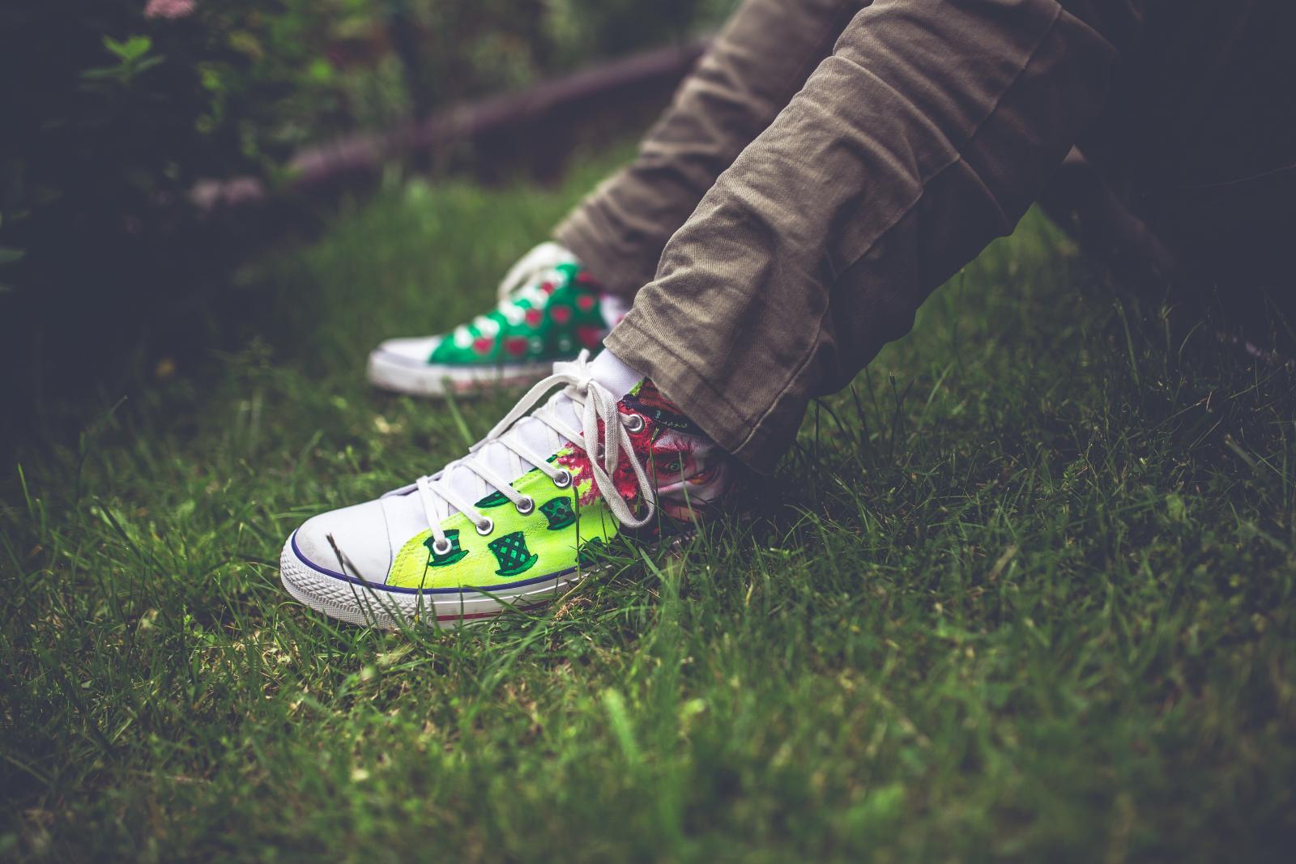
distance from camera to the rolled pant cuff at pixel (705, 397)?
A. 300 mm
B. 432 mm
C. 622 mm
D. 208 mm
C

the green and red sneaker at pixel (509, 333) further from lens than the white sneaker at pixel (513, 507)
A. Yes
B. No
A

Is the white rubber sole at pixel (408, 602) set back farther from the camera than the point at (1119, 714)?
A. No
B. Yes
B

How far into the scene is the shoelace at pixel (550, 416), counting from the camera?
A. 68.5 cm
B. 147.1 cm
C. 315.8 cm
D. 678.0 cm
A

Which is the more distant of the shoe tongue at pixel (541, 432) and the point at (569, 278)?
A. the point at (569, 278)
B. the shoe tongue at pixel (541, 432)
A

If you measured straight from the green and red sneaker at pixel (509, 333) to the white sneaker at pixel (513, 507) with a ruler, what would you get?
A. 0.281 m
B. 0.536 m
A

